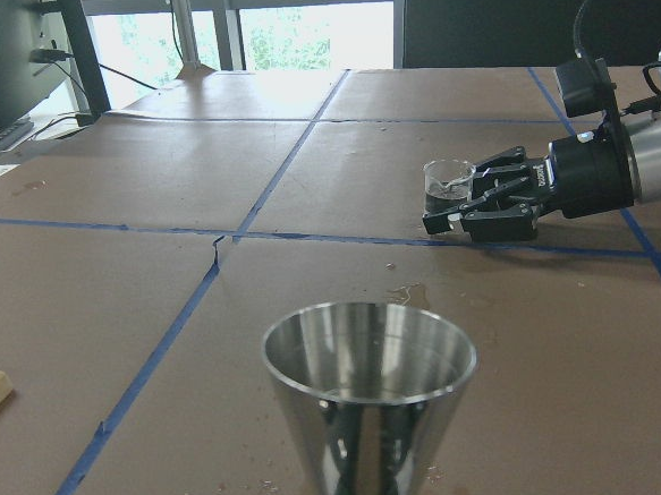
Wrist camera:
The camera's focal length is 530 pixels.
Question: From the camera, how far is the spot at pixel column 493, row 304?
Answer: The camera is 434 millimeters from the spot at pixel column 493, row 304.

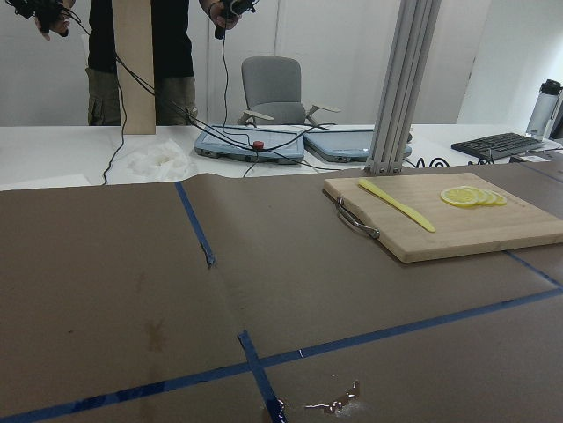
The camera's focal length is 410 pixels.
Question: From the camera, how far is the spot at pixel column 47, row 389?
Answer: The camera is 306 millimeters from the spot at pixel column 47, row 389.

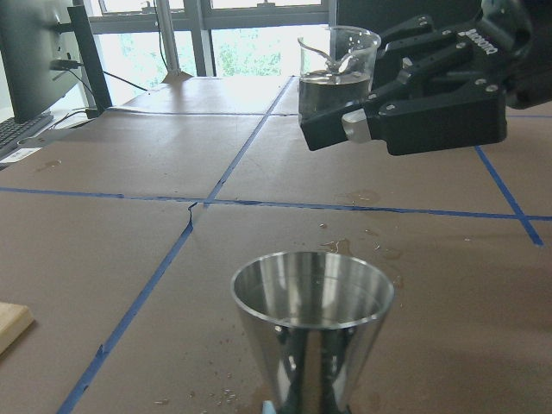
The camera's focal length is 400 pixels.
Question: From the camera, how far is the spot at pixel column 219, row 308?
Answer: The camera is 376 millimeters from the spot at pixel column 219, row 308.

